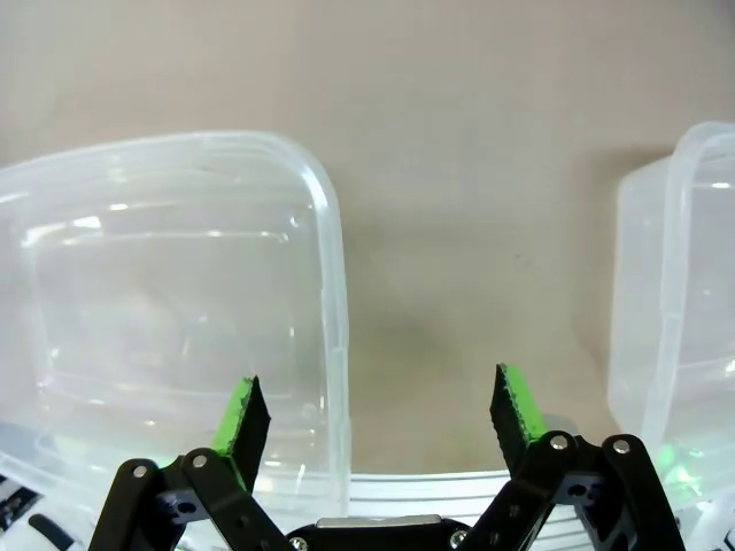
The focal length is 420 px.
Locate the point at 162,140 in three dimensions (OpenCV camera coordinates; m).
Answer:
(-0.136, -0.095, 0.242)

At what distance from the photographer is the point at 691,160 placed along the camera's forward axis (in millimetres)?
215

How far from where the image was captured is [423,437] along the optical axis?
0.882 ft

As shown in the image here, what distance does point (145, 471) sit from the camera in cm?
8.6

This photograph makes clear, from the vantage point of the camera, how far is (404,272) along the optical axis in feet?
0.811

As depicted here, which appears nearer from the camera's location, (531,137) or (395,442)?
(531,137)

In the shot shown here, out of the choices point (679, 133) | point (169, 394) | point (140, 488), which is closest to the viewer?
point (140, 488)

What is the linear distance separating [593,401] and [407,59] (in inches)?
10.05

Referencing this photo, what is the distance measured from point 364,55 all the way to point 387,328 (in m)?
0.167

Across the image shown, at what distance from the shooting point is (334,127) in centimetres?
23.3

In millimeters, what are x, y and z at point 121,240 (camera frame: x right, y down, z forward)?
(-174, -31, 258)

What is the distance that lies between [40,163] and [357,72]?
0.856 ft

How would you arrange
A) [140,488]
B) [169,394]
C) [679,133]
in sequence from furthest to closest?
[169,394]
[679,133]
[140,488]

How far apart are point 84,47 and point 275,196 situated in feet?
0.692

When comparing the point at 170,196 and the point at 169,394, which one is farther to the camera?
the point at 169,394

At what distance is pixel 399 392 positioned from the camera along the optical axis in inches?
10.36

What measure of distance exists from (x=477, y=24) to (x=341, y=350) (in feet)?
0.725

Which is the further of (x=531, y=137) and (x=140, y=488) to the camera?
(x=531, y=137)

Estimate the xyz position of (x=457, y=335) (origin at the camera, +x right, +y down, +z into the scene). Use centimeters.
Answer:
(5.5, 3.2, 25.2)

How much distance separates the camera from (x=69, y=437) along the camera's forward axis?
0.306 meters

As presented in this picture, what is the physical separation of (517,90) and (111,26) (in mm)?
292

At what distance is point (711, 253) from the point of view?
0.741 feet

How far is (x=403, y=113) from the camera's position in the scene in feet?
0.750
